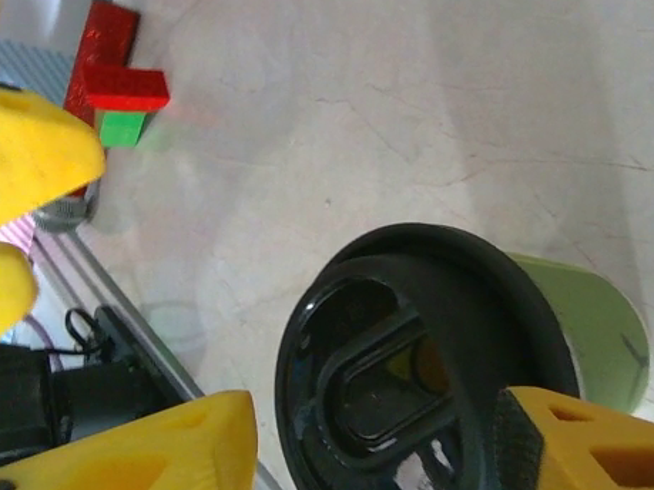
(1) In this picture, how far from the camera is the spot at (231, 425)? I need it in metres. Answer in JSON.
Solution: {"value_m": 0.082}
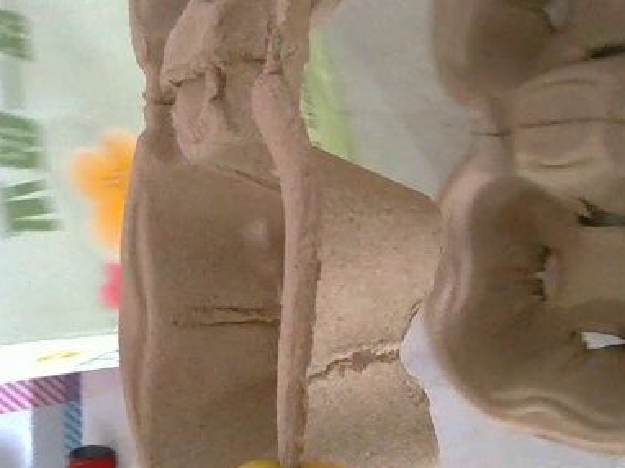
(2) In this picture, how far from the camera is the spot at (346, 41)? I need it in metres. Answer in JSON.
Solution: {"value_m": 0.366}
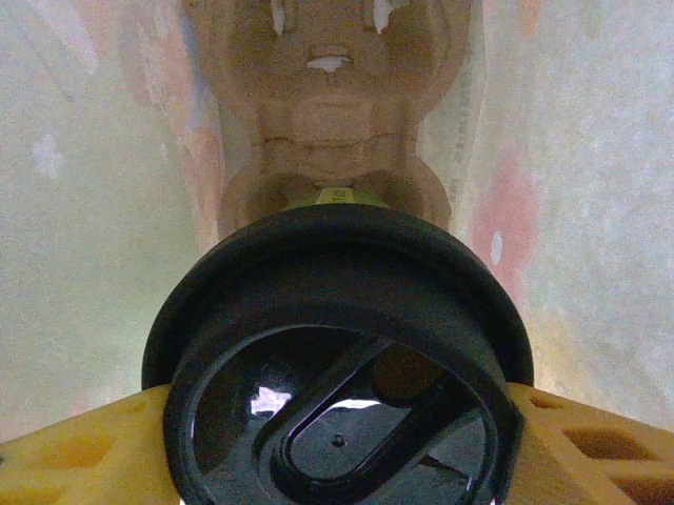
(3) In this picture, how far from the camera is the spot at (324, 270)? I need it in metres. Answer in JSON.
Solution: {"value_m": 0.076}
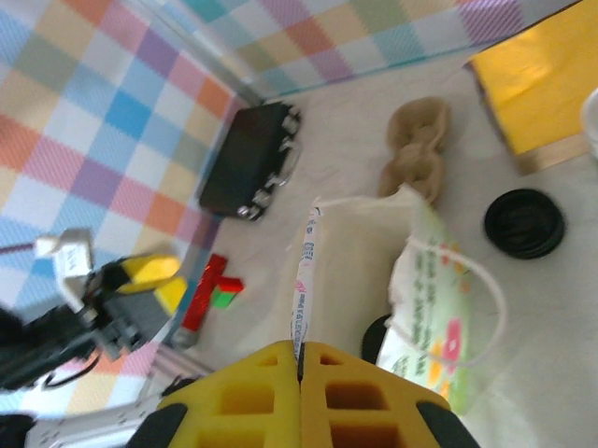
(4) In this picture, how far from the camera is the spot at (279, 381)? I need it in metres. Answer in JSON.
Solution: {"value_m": 0.070}
